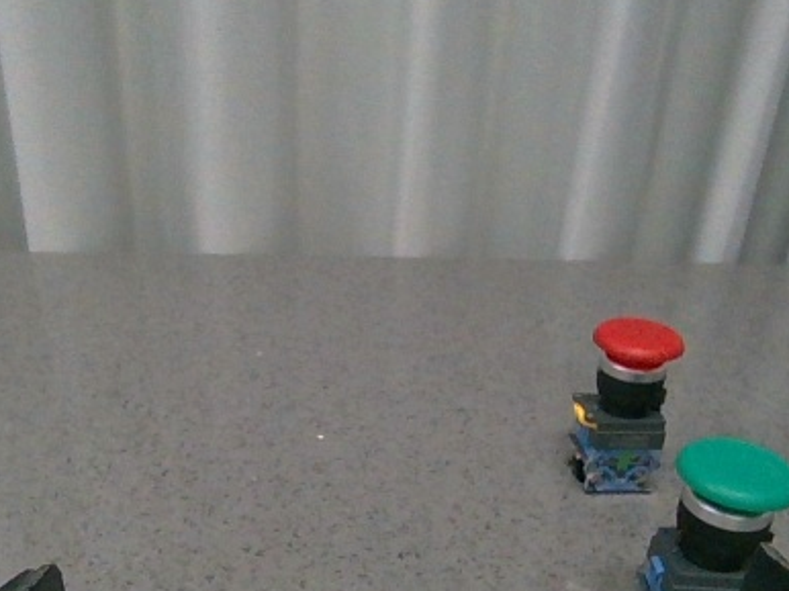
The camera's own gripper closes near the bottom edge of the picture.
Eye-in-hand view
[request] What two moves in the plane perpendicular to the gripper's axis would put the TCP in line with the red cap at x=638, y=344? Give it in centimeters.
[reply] 13.2 cm right, 8.2 cm down
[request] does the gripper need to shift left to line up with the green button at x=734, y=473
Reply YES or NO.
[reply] NO
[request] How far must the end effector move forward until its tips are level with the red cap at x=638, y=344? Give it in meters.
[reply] 0.243 m
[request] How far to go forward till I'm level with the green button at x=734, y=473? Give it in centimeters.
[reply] 14.4 cm
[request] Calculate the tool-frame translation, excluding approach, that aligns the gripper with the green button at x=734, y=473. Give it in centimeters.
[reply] 13.0 cm right, 8.1 cm down
